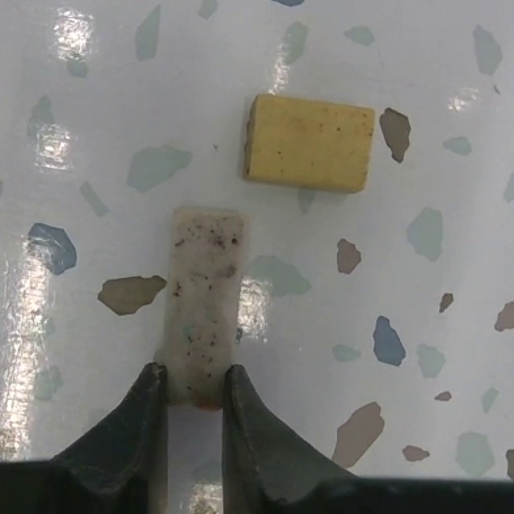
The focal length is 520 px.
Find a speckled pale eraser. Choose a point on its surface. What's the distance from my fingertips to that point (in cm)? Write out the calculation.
Where the fingertips would meet: at (195, 377), depth ≈ 14.9 cm
Speckled pale eraser: at (209, 237), depth ≈ 14.7 cm
Forward = object depth - fingertip depth = 14.7 - 14.9 = -0.2 cm
Right of the fingertips ≈ 0.4 cm
Down from the fingertips ≈ -4.0 cm
Distance = √(forward² + right² + down²) = √((-0.2)² + 0.4² + (-4.0)²) = 4.0 cm
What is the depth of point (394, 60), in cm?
14.7
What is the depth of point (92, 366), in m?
0.153
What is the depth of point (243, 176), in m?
0.146
